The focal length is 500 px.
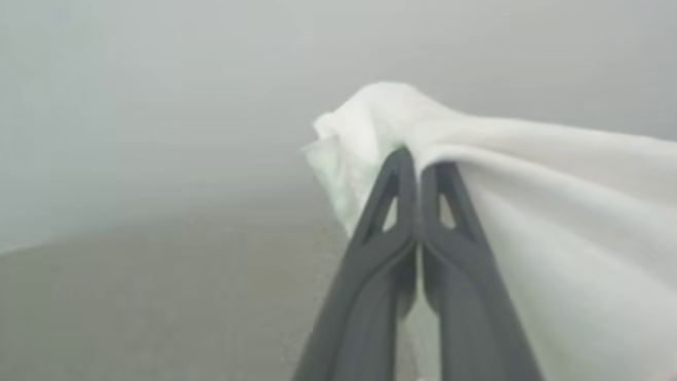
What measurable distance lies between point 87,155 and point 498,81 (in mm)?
500

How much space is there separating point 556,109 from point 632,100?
0.326ft

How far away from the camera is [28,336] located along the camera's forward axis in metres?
0.38

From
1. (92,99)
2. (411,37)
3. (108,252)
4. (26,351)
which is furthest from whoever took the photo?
(92,99)

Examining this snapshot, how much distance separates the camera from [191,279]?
403 millimetres

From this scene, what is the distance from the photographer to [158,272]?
0.41 m

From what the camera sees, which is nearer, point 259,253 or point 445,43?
point 259,253

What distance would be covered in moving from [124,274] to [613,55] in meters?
0.53

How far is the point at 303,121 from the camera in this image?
612 millimetres

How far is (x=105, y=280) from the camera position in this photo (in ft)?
1.36

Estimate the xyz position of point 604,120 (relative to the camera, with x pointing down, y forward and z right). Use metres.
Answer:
(-0.085, 0.579, 0.333)

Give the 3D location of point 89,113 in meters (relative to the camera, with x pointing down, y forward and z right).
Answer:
(-0.091, 0.629, -0.281)

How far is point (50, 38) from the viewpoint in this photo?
574mm

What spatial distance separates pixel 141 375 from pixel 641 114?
0.58m

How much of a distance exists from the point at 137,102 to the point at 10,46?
13.4 cm

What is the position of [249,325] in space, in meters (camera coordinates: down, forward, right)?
(0.087, 0.361, -0.056)

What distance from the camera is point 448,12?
0.51 m

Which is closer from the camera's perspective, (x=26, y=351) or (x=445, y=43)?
(x=26, y=351)

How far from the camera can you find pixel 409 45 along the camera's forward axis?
541mm

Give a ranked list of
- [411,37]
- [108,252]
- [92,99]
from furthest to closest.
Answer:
[92,99] → [411,37] → [108,252]

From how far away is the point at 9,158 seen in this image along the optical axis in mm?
680
